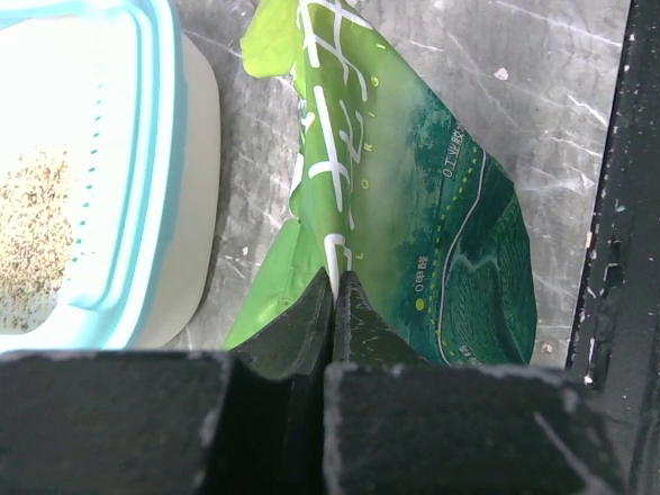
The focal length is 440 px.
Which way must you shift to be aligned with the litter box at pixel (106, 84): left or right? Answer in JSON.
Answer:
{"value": "left"}
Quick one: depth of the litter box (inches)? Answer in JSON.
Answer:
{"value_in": 12.8}
